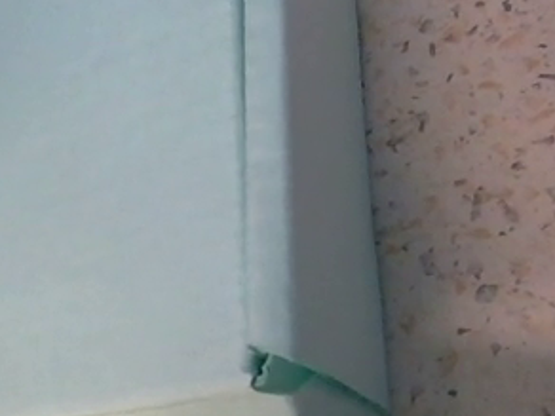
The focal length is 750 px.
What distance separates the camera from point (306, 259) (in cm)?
9.3

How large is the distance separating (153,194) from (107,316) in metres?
0.017

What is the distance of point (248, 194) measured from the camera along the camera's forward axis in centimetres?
9.3

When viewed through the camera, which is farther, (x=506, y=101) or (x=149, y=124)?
(x=506, y=101)

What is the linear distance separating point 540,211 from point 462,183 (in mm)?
14

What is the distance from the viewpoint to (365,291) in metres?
0.114

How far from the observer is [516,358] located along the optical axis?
0.110 m

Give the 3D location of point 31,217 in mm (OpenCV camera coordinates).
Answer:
(-36, 1, 107)

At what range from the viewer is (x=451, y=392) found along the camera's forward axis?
0.112m

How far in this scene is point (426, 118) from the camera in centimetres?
13.2

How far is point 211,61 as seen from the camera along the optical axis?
0.338ft

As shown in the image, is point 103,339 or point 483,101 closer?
point 103,339

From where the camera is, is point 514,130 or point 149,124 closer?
point 149,124

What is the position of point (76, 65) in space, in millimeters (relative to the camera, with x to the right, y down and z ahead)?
(-31, -22, 115)

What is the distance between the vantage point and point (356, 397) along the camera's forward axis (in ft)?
0.334

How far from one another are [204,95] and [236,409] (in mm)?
42
